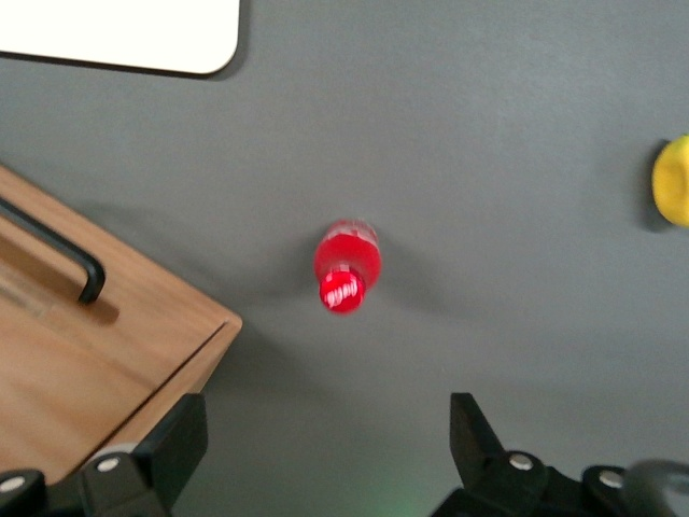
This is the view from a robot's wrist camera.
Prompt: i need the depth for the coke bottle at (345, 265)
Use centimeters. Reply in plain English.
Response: The coke bottle at (345, 265) is at a depth of 25 cm.

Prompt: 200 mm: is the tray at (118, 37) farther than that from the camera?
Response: yes

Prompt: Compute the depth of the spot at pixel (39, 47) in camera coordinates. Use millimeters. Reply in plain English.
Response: The camera sees the spot at pixel (39, 47) at a depth of 390 mm.

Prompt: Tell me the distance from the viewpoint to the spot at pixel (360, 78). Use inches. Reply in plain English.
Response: The camera is separated from the spot at pixel (360, 78) by 15 in.

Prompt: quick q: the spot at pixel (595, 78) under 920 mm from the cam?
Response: yes

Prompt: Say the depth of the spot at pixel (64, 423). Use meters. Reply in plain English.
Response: The camera sees the spot at pixel (64, 423) at a depth of 0.21 m.

